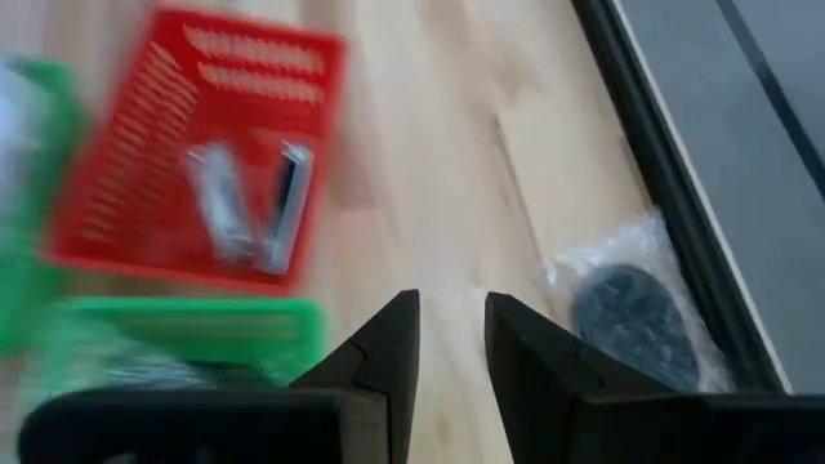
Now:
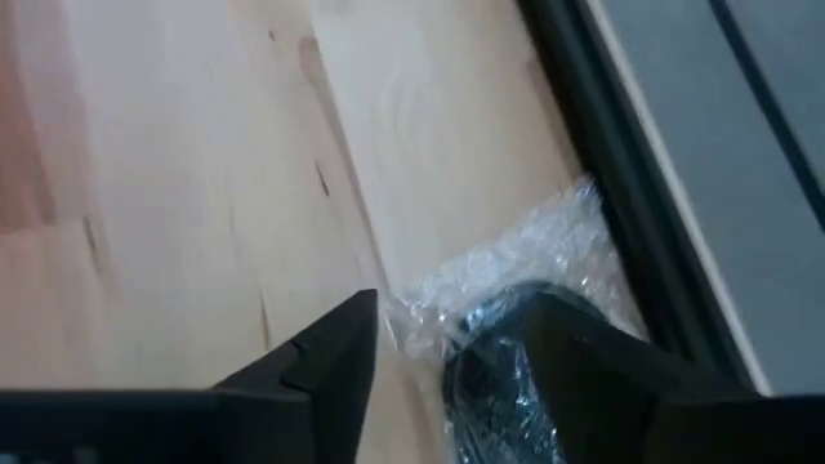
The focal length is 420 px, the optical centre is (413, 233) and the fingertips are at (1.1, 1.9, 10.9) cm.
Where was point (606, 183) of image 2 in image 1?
[669, 212]
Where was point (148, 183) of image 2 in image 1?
[416, 190]
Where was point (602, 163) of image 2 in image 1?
[666, 201]
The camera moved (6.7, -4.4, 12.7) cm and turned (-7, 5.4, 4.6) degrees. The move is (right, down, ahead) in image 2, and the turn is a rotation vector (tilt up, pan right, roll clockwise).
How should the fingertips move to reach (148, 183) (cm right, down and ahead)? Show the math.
In image 1: (416, 190)
Lens distortion: small
Corrected for the turn = (416, 190) rotated by (7, -5.4, -4.6) degrees = (370, 138)
Parallax in x = 370 - 148 = 222 px
Pixels from centre = 370 - 413 = -43 px
Depth = (focal length · move right - pixels from centre · move ahead) / parallax = (420 · 6.7 - (-43) · 12.7) / 222 = (2814 - (-546.1)) / 222 = 3360.1 / 222 = 15.1 cm
Right of the camera = (x - centre x) · depth / focal length = (148 - 413) · 15.1 / 420 = -9.5 cm
Down from the camera = (y - centre y) · depth / focal length = (183 - 233) · 15.1 / 420 = -1.8 cm
Offset = (right, down, depth) - fingertips = (-9.5, -1.8, 15.1) - (1.1, 1.9, 10.9) = (-10.6, -3.7, 4.2) cm
Between the fingers? no
